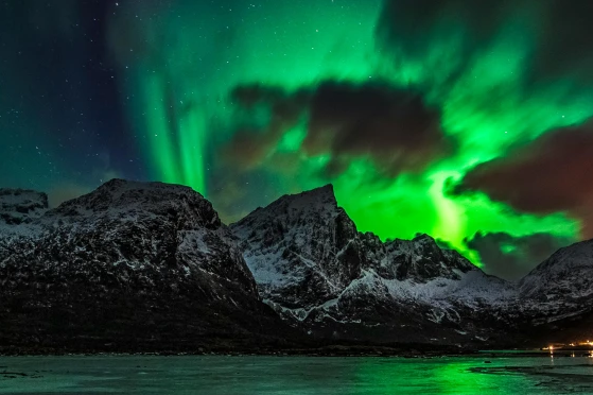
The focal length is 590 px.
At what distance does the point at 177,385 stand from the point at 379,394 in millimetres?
19847

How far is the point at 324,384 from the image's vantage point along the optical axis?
60723mm

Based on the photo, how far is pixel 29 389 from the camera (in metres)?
48.5

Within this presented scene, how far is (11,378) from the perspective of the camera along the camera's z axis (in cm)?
6136

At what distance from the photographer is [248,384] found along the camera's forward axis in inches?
2298

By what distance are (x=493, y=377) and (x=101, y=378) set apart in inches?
1962

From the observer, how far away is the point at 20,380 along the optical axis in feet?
192

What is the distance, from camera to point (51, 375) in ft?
226

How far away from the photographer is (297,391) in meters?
51.6

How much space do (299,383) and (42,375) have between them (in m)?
31.6

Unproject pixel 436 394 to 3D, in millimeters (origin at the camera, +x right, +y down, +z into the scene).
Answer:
(11775, 16696, 50091)

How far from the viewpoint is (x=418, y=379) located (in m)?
71.3

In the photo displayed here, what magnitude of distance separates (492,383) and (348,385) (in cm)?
1736

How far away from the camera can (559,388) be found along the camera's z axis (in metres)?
57.8

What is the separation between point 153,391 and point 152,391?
0.09 meters

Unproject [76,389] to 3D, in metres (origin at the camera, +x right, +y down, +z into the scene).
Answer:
(-19.15, 16.75, 49.86)

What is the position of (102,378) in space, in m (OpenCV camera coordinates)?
(-21.99, 20.56, 64.96)

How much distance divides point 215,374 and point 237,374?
287cm
